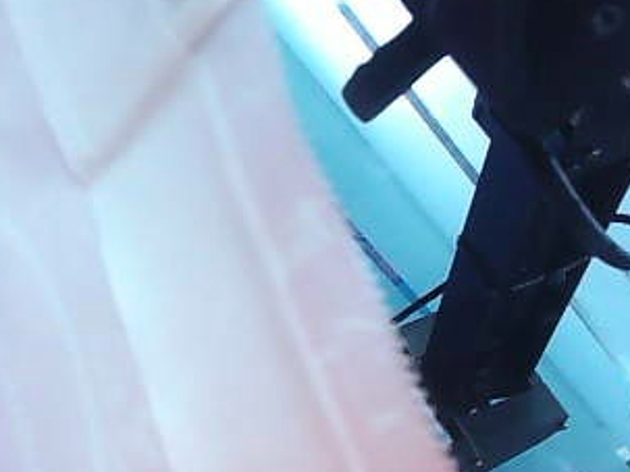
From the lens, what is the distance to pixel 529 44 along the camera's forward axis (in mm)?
168

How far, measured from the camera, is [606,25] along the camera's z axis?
167 millimetres

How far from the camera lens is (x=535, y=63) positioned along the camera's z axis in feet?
0.562

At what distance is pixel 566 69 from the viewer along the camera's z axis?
0.171m

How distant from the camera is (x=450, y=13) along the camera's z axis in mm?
162

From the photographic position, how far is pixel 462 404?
0.482 metres

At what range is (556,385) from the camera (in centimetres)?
99.7

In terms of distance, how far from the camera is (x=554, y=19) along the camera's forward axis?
16.7 cm
